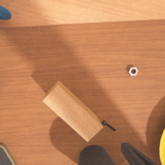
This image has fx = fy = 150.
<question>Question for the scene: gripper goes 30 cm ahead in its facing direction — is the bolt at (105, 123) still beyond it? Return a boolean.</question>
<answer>False</answer>
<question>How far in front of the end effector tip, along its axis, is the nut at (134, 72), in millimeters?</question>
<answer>156 mm</answer>
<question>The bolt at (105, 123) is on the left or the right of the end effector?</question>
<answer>Right</answer>
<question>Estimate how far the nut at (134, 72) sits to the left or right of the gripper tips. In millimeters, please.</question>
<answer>Right by 119 mm</answer>
